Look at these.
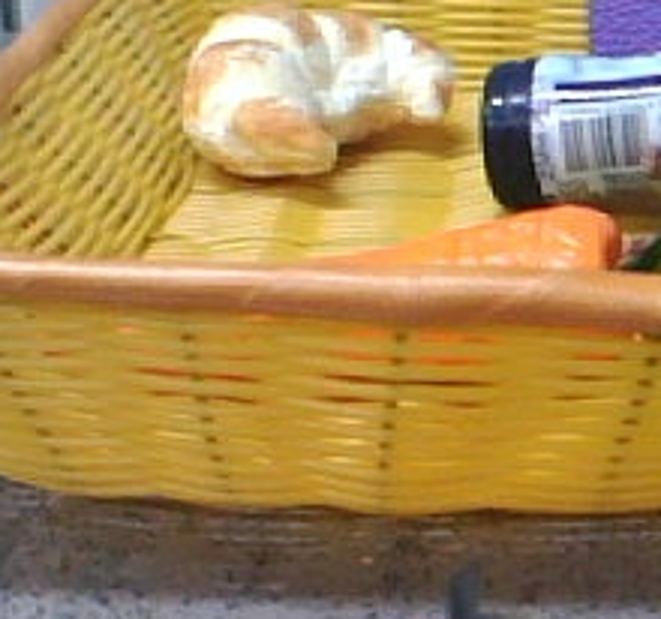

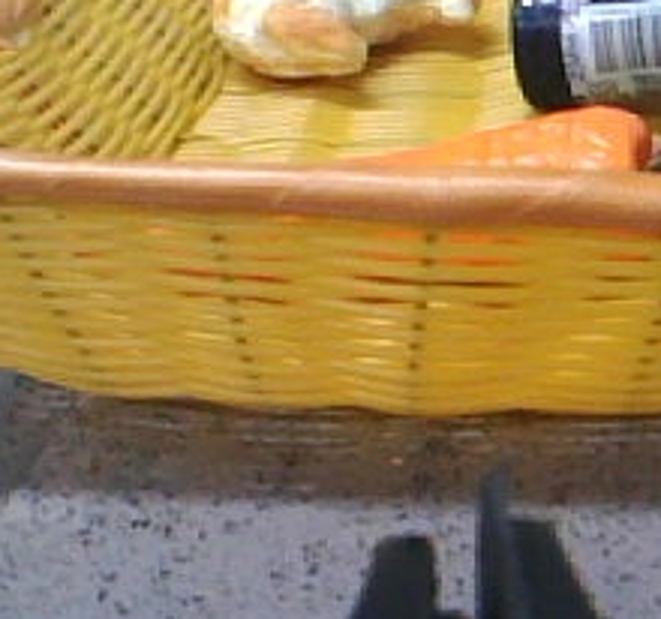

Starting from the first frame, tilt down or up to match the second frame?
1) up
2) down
2) down
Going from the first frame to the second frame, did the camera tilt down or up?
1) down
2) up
1) down
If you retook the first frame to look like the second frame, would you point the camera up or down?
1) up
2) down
2) down
